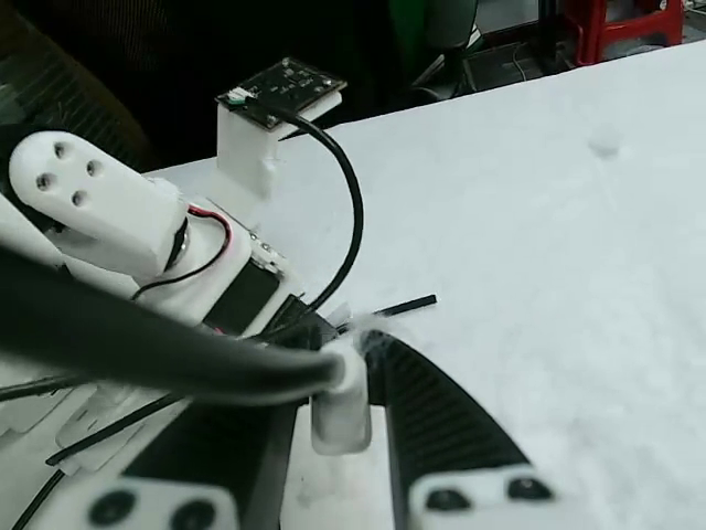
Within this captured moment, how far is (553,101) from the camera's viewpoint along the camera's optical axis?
0.382 m

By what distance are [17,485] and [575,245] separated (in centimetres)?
34.4

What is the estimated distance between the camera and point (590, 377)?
227 mm

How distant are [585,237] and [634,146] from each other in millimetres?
87

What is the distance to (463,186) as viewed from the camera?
34.6cm

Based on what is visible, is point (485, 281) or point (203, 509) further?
point (485, 281)

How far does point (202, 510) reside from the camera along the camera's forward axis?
0.075m

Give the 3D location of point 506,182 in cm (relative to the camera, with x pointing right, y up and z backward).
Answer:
(10.7, 5.0, -33.4)

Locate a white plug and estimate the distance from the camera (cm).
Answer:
[340, 414], 11.9 cm

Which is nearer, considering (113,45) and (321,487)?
(321,487)

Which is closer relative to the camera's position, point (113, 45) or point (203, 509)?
point (203, 509)

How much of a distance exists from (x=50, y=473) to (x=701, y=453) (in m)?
0.321

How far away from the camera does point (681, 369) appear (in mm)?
217

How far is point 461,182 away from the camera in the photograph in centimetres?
34.8

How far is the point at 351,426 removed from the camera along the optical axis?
0.121 m

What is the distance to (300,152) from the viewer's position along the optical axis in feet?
1.457

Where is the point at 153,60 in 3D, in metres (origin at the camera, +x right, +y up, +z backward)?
(-0.215, 0.220, -0.561)

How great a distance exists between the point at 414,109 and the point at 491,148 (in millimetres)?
98
